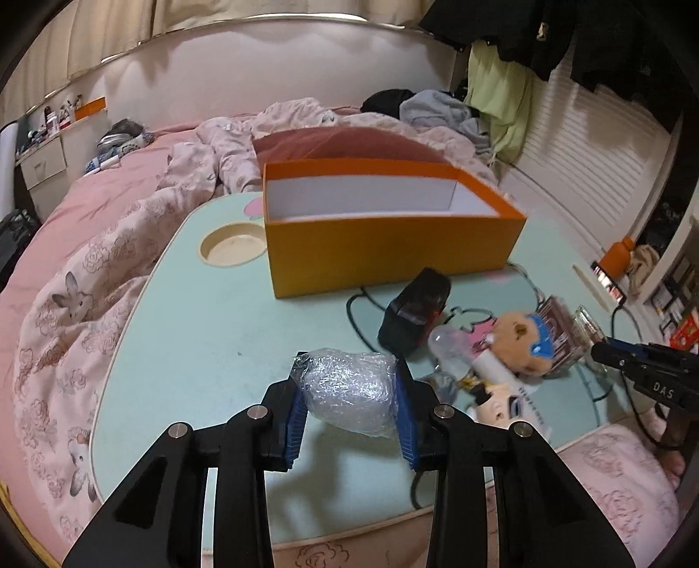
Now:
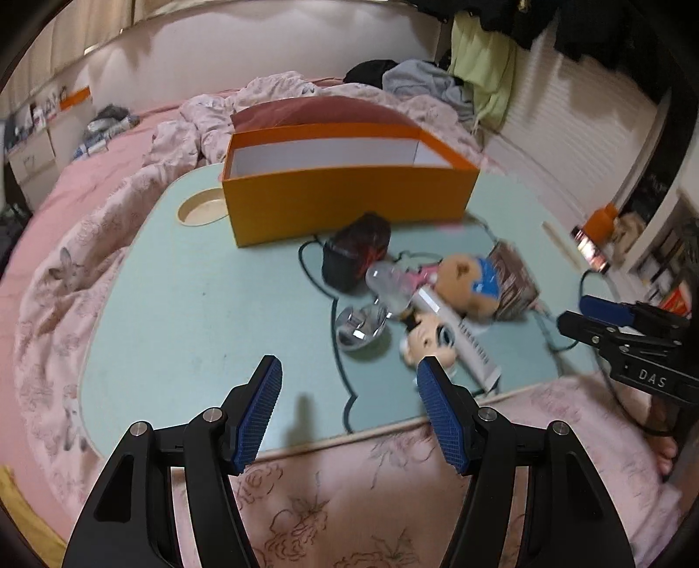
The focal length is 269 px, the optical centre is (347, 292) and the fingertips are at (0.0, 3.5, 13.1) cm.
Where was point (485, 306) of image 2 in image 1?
[541, 367]
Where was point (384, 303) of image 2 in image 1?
[446, 370]
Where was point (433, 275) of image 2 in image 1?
[489, 336]
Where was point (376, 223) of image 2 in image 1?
[437, 282]
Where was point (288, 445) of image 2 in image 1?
[344, 529]
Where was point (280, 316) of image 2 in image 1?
[335, 384]
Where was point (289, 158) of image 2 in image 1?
[326, 195]
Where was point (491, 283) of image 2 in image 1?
[546, 343]
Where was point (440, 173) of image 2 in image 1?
[489, 222]
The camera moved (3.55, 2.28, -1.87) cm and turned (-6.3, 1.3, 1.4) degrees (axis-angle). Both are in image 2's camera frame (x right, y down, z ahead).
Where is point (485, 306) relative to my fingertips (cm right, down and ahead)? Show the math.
Match in image 1: (541, 367)
Lens distortion: too large to triangulate
Depth by eye ≈ 17.2 cm
Right of the camera ≈ 9.7 cm
Down from the camera ≈ 1.0 cm
From the fingertips = (right, down, depth) − fingertips = (9.7, 1.0, 17.2) − (0.0, 3.5, 13.1) = (9.7, -2.5, 4.1) cm
Between the fingers? no
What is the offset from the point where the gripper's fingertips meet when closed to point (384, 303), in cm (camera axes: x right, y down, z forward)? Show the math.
Match in image 1: (446, 370)
Lens distortion: too large to triangulate
Depth by eye ≈ 18.5 cm
Right of the camera = (x − centre x) × depth / focal length = (384 − 347) × 18.5 / 269 = 2.5 cm
Down from the camera = (y − centre y) × depth / focal length = (303 − 292) × 18.5 / 269 = 0.8 cm
From the fingertips = (right, down, depth) − fingertips = (2.5, 0.8, 18.5) − (0.0, 3.5, 13.1) = (2.5, -2.7, 5.4) cm
Between the fingers? no
